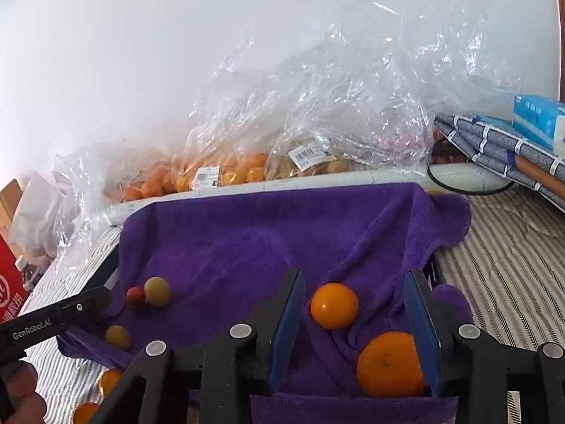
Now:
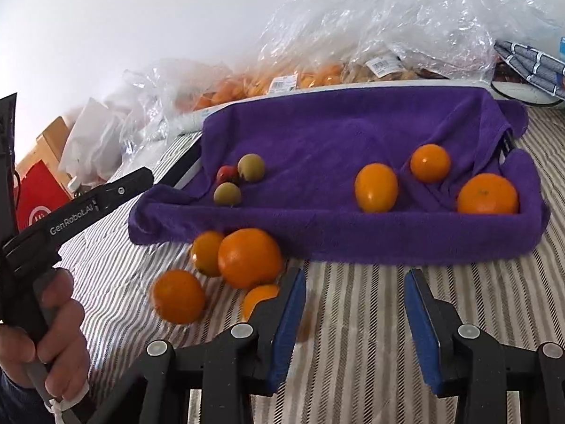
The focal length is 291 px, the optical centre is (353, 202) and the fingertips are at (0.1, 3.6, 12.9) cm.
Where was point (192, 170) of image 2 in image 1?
[112, 280]
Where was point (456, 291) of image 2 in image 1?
out of view
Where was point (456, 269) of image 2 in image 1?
out of view
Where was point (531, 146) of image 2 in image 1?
[474, 252]
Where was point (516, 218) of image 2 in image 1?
[422, 401]
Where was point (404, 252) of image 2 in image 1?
out of view
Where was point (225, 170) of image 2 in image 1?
[133, 292]
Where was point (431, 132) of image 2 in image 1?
[350, 248]
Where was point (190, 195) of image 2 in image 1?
[106, 314]
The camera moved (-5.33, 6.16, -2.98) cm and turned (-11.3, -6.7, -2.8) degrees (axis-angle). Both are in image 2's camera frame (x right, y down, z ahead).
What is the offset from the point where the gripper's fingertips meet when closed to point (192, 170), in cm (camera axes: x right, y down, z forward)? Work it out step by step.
Same point in image 1: (112, 280)
Lens distortion: too large to triangulate
Estimated depth: about 29.3 cm
Right of the camera: about -18.3 cm
Down from the camera: about -3.6 cm
Offset = (right, down, depth) - fingertips = (-18.3, -3.6, 29.3) - (0.1, 3.6, 12.9) = (-18.4, -7.2, 16.4) cm
If I closed now, would that point be between the fingertips? no
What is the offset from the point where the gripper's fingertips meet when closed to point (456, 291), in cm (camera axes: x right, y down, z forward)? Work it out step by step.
Same point in image 1: out of view, so can't triangulate
Estimated depth: about 16.2 cm
Right of the camera: about 6.2 cm
Down from the camera: about 5.4 cm
Offset = (right, down, depth) - fingertips = (6.2, 5.4, 16.2) - (0.1, 3.6, 12.9) = (6.1, 1.8, 3.3) cm
If I closed now, would that point be between the fingertips? no
